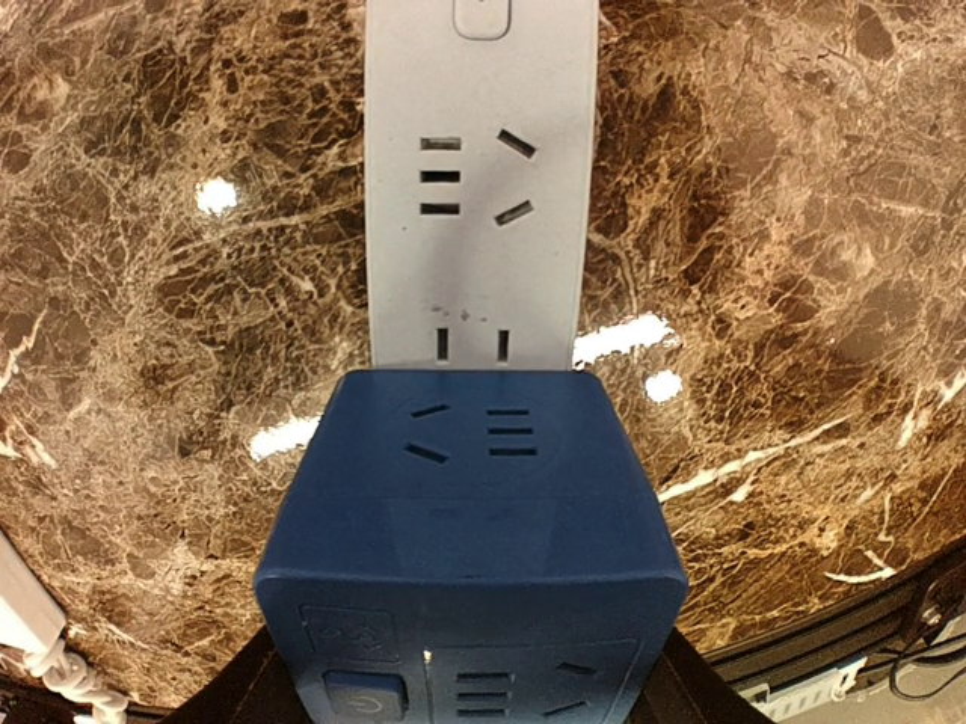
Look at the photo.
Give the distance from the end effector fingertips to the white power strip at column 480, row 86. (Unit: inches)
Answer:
4.1in
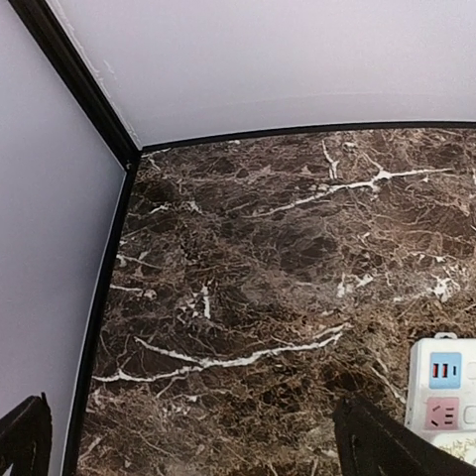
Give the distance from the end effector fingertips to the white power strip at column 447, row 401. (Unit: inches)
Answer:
10.8in
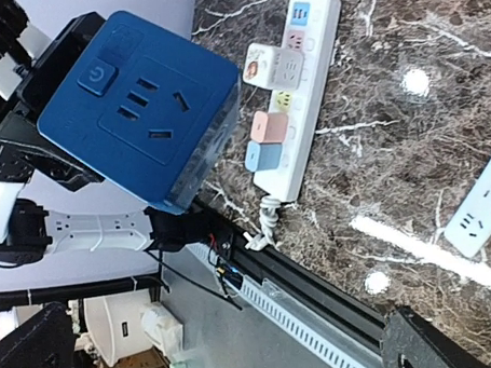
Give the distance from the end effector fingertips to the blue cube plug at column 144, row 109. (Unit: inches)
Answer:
3.1in
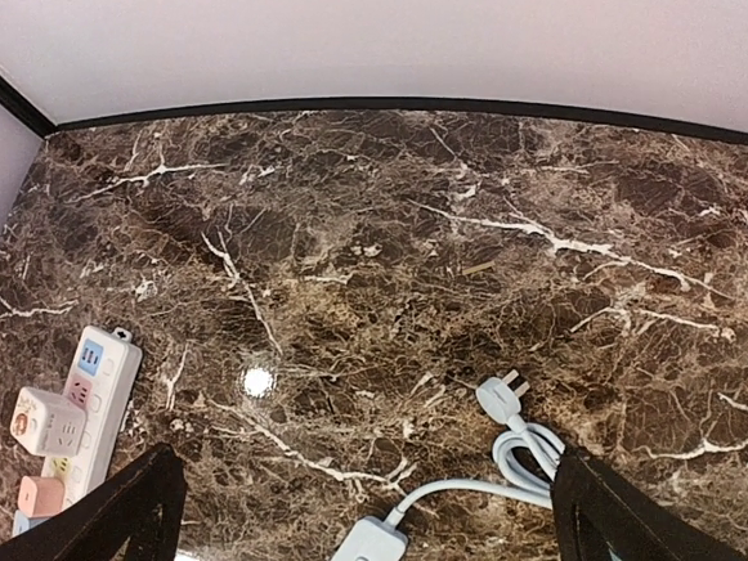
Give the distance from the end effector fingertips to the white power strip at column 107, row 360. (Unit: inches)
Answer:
16.1in
